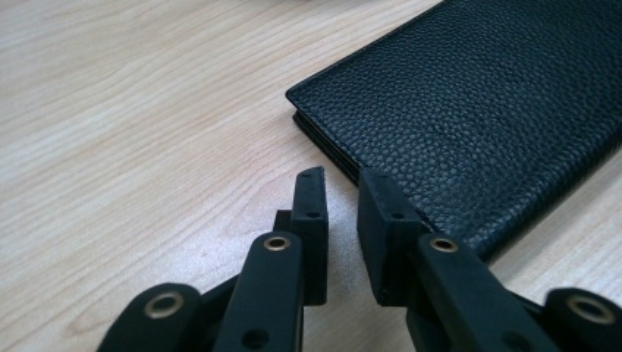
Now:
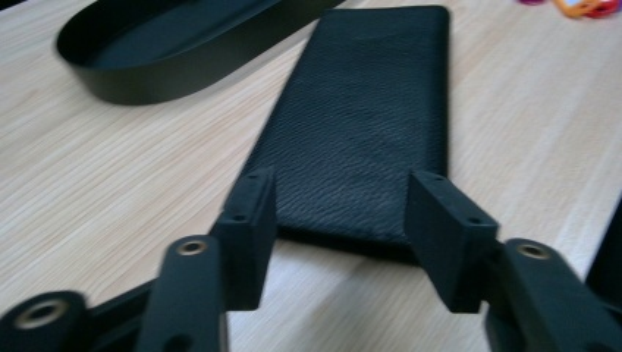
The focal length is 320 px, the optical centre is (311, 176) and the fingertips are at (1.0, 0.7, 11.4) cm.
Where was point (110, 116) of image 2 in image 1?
[258, 5]
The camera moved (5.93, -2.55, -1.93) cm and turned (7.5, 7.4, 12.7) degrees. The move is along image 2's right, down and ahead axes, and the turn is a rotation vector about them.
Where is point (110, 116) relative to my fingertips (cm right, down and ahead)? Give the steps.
In image 1: (258, 5)
Lens distortion: small
With the camera's turn undone = (258, 5) rotated by (-7.5, -7.4, -12.7) degrees = (187, 70)
Disparity in x = 187 - 110 = 77 px
Pixels from centre = 187 - 311 = -124 px
Depth = (focal length * move right - pixels from centre * move ahead) / disparity = (320 * 5.93 - (-124) * (-1.93)) / 77 = (1897.6 - 239.32) / 77 = 1658.28 / 77 = 21.5 cm
Right of the camera = (x - centre x) * depth / focal length = (110 - 311) * 21.5 / 320 = -13.5 cm
Down from the camera = (y - centre y) * depth / focal length = (116 - 176) * 21.5 / 320 = -4.0 cm
Offset = (right, down, depth) - fingertips = (-13.5, -4.0, 21.5) - (1.0, 0.7, 11.4) = (-14.5, -4.7, 10.1) cm
Is that point where the fingertips would close? no
